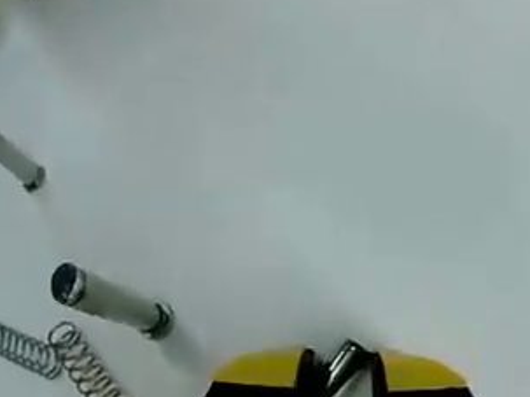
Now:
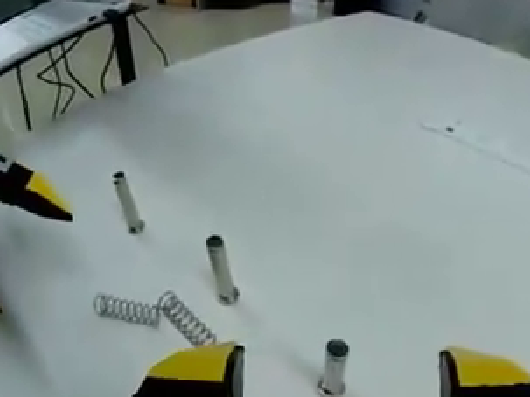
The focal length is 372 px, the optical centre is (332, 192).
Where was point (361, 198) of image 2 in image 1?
[402, 90]
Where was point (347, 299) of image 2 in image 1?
[371, 329]
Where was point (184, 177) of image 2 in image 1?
[109, 77]
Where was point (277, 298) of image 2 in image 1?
[236, 324]
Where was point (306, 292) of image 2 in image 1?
[292, 313]
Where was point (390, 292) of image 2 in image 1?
[456, 310]
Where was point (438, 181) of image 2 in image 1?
out of view
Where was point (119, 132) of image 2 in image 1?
[49, 24]
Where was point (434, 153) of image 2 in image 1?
[517, 11]
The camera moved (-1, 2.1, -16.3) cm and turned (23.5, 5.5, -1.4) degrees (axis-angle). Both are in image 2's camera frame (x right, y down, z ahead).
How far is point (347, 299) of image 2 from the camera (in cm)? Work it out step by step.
In image 1: (371, 329)
Lens distortion: too large to triangulate
Depth by eye ~ 26.4 cm
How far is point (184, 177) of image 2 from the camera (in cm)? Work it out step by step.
In image 1: (109, 77)
Lens distortion: too large to triangulate
Depth by eye ~ 36.4 cm
